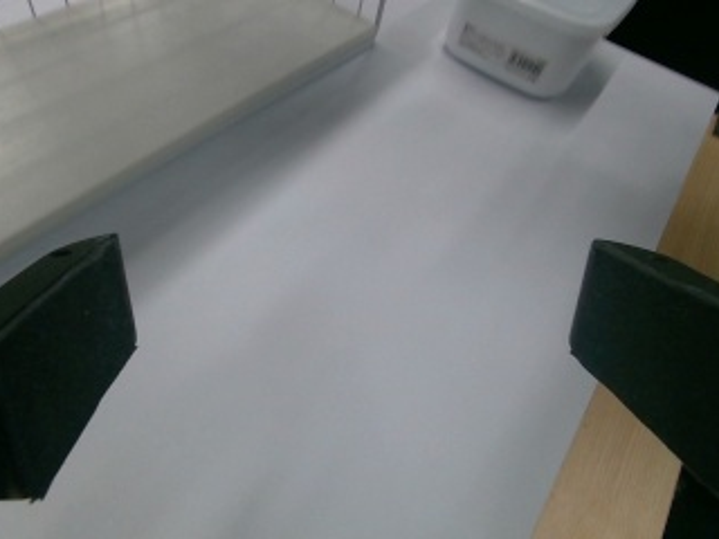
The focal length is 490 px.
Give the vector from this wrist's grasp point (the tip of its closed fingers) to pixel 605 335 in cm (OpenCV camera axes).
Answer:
(4.3, 1.0, -2.1)

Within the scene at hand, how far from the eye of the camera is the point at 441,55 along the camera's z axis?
1.310 feet

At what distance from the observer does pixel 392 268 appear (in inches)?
10.33

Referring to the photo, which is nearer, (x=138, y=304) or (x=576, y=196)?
(x=138, y=304)

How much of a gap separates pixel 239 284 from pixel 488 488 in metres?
0.143

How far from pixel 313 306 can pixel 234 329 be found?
0.130ft

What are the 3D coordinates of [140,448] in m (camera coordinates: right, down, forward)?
(-0.086, 0.070, 0.184)

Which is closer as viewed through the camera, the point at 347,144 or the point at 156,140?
the point at 156,140

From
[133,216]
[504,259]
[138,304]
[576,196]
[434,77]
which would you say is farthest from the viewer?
[434,77]

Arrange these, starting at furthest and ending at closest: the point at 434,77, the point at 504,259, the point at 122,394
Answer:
the point at 434,77 → the point at 504,259 → the point at 122,394

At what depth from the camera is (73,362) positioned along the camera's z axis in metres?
0.071

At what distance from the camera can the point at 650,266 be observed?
8.3 cm

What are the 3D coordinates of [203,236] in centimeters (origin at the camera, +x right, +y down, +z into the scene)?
(-8.2, -1.7, 24.9)

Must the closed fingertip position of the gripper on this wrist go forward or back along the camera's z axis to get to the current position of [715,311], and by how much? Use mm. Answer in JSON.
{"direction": "back", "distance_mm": 40}

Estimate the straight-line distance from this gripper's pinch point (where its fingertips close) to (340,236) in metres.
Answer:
0.158

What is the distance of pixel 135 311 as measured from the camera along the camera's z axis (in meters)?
0.216

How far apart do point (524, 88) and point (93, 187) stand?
1.034 feet

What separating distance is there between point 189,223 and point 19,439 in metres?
0.203

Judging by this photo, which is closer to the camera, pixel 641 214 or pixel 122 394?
pixel 122 394

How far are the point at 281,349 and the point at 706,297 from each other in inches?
6.85

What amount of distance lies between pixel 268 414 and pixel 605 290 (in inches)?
5.93

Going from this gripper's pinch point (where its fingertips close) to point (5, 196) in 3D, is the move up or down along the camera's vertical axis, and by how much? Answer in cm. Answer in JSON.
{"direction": "up", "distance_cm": 3.7}

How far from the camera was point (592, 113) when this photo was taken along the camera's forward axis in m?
0.393

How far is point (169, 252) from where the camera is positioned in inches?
9.40

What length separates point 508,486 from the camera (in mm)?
208

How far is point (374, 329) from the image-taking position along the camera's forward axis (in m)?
0.239

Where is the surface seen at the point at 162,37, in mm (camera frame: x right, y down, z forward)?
(-133, -157, 317)
